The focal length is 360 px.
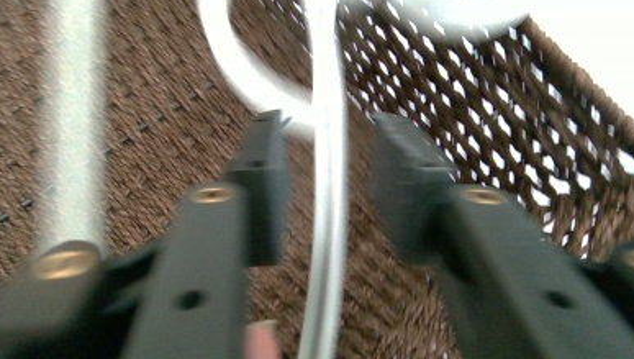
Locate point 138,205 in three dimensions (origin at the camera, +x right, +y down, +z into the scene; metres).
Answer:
(-0.098, 0.014, 0.193)

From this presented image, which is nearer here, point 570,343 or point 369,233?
point 570,343

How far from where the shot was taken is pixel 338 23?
22.0 centimetres

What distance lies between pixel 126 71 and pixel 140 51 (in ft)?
0.05

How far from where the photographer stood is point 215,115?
0.22 meters

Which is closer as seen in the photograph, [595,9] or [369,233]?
[369,233]

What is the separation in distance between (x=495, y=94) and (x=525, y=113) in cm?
1.6

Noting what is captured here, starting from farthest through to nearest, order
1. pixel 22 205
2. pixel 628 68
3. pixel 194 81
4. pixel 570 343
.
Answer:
pixel 628 68
pixel 194 81
pixel 22 205
pixel 570 343

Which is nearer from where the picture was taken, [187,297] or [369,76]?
[187,297]

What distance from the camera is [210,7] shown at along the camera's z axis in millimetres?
241

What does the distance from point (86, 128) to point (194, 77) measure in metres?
0.07

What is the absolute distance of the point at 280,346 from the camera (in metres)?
0.19

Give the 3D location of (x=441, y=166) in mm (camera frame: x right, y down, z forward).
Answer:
(29, -3, 83)

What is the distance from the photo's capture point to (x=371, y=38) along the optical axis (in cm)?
20.8

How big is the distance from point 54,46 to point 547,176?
0.28 metres

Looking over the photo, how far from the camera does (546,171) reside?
0.577ft

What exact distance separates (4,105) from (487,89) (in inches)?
10.05

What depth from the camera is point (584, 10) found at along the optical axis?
1.161 feet

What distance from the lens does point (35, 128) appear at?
0.19m

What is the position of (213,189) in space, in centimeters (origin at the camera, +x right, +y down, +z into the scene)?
(-2.3, 0.2, 8.0)

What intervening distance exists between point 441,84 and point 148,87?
0.17 metres

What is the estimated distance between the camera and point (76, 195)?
0.612 feet

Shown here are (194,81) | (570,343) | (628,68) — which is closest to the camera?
(570,343)
